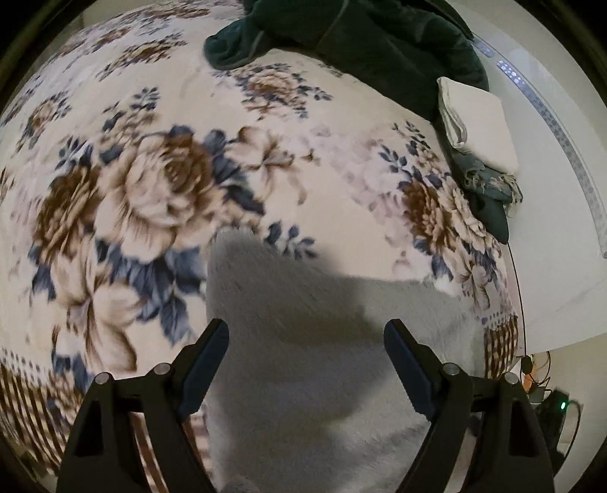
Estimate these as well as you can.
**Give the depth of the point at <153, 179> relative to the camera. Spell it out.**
Twenty-four centimetres.

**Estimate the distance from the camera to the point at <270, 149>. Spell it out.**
Thirty-one centimetres.

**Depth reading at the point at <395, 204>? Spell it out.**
Thirty-four centimetres.

